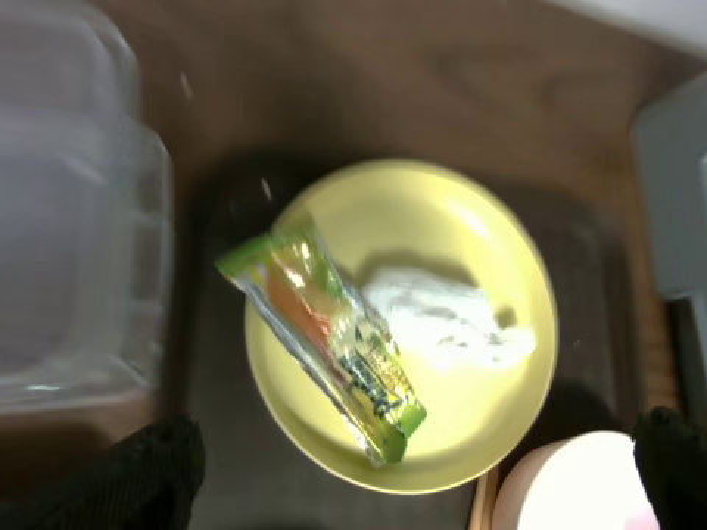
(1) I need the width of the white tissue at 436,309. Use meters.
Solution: Approx. 0.047 m
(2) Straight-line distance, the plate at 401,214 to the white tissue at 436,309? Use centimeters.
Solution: Approx. 6.6 cm
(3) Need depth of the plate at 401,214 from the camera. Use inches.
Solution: Approx. 11.5 in
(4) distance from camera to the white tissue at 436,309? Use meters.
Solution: Approx. 0.264 m
